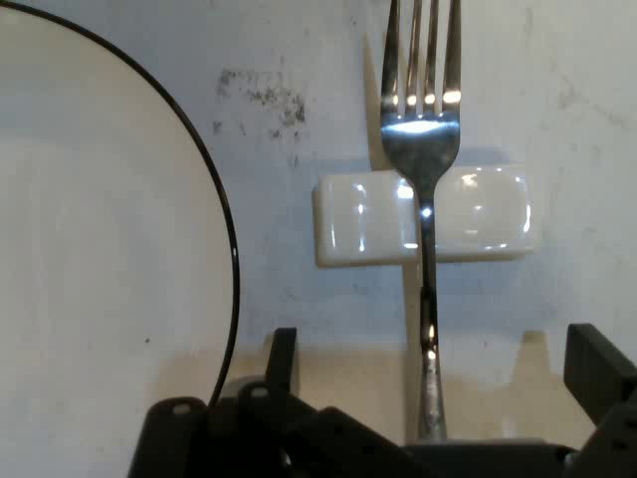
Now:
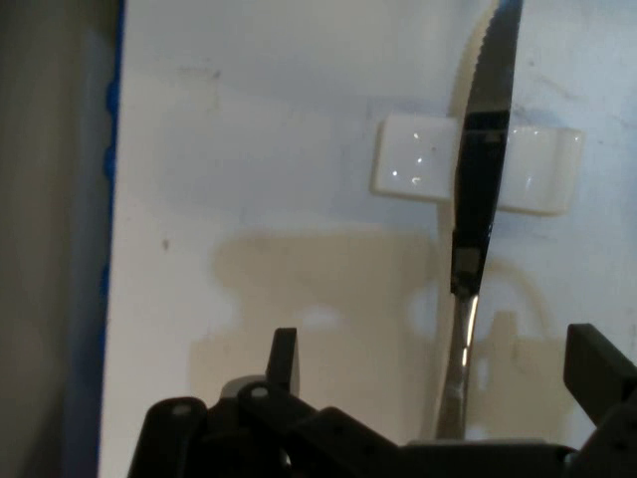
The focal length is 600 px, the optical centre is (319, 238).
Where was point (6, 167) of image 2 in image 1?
out of view
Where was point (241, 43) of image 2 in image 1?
out of view
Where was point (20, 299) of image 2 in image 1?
out of view
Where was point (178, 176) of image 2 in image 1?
out of view
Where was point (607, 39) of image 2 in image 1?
out of view
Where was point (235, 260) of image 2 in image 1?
out of view
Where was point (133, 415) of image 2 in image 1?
out of view
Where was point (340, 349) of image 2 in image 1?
out of view
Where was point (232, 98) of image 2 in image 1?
out of view
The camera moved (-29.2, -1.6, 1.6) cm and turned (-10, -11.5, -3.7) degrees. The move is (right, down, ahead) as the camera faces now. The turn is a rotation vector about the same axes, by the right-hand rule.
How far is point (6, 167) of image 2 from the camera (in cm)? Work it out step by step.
Same point in image 1: out of view, so can't triangulate
Depth by eye ≈ 52.0 cm
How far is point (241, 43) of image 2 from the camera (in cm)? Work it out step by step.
Same point in image 1: out of view, so can't triangulate
Depth by eye ≈ 26.1 cm
